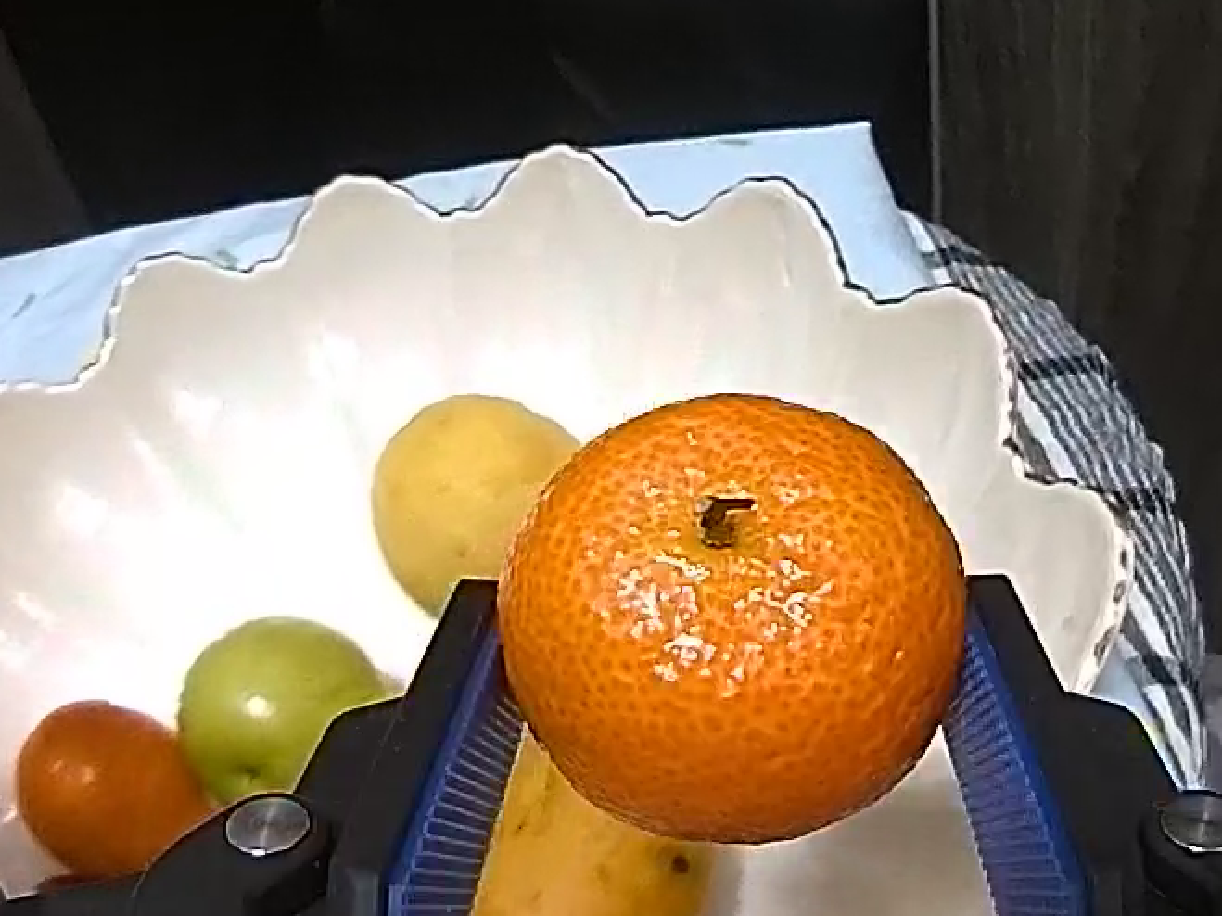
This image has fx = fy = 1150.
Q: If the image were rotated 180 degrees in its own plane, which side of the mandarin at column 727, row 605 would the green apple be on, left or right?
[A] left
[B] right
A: [B]
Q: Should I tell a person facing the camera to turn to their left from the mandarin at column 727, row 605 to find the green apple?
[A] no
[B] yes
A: [A]
